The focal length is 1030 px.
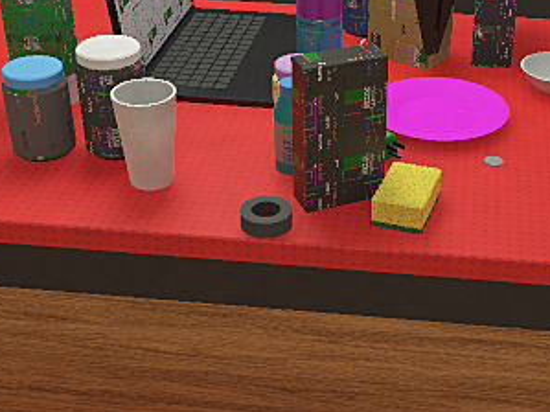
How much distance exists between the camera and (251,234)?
1.112 meters

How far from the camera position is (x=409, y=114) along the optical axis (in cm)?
133.9

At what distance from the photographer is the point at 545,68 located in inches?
56.49

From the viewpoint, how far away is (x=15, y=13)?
131.5 cm

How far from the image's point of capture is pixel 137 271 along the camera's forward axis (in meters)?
2.276

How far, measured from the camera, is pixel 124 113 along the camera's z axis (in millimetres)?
1144

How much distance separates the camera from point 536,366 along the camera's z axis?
6.788 ft

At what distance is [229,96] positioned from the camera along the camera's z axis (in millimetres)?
1378

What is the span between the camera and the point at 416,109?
1352 millimetres
